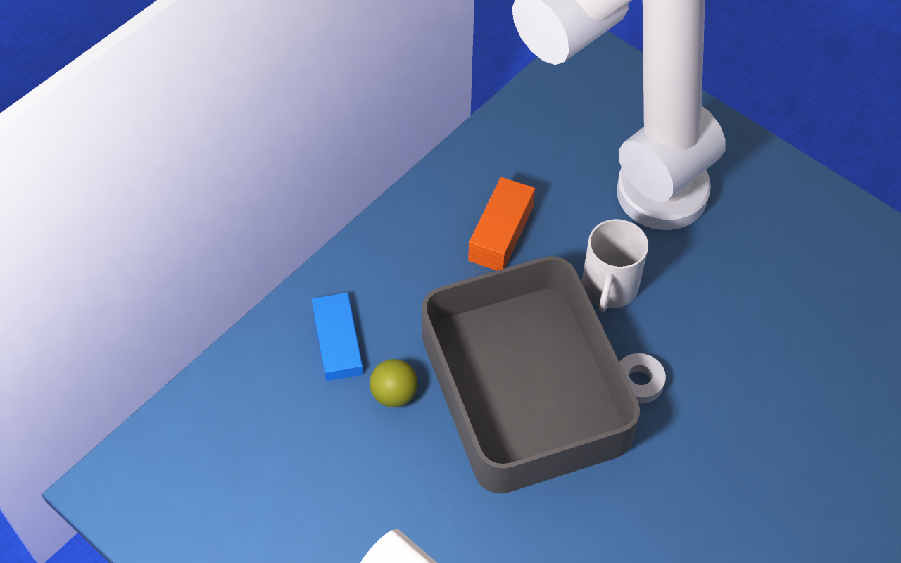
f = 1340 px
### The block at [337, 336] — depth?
1.90 m

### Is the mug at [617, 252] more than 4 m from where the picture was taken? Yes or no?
no

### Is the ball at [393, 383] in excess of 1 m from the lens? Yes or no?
yes

